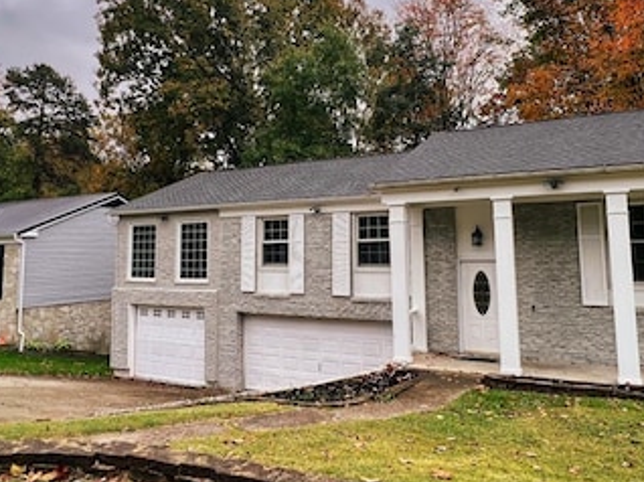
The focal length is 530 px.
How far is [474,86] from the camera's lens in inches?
869

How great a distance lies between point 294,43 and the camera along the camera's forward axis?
26.0m

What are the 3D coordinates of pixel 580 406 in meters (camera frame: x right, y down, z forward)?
(3.52, 2.19, 7.45)

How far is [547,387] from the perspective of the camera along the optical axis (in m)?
8.17

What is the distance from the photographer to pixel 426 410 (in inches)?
283

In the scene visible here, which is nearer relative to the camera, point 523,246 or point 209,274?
point 523,246

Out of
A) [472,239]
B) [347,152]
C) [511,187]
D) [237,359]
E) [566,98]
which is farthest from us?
[347,152]

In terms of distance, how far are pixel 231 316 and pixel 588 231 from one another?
860 centimetres

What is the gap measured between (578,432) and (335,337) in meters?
6.94

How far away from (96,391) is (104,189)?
19.8 m

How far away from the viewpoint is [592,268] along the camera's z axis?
931 centimetres

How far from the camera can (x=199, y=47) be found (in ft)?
83.8

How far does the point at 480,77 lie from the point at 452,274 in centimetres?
1439

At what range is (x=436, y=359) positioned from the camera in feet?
32.9

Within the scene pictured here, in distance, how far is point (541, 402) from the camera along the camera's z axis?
7666 mm

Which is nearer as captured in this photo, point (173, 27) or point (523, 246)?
point (523, 246)

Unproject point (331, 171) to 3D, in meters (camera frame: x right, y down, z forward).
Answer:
(0.26, -1.90, 13.82)

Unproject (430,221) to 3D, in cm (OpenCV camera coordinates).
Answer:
(221, -45, 1077)

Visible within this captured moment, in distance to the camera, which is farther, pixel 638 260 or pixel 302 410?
pixel 638 260

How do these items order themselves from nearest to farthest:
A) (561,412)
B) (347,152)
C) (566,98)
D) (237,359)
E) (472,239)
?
(561,412) < (472,239) < (237,359) < (566,98) < (347,152)

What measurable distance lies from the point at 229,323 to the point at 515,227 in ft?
24.8

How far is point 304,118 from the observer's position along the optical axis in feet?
73.9

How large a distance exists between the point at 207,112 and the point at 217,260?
1223cm
